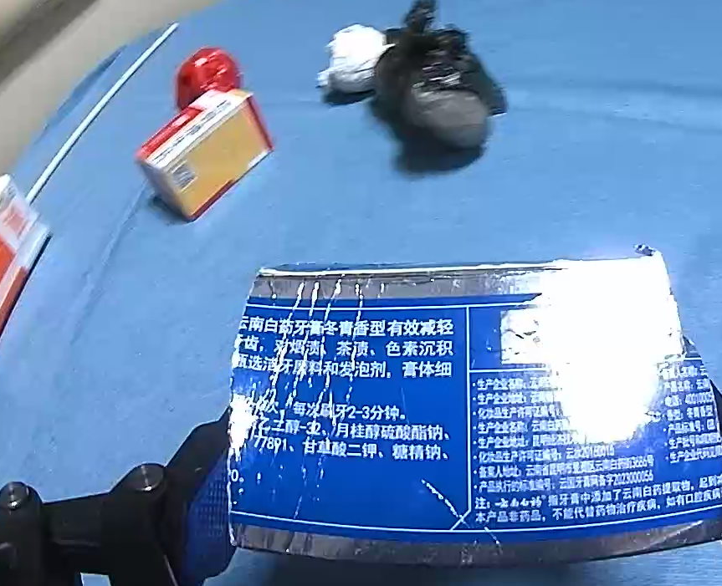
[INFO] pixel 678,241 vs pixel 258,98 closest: pixel 678,241
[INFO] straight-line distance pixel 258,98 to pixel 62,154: 25 cm
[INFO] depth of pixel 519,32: 37 cm
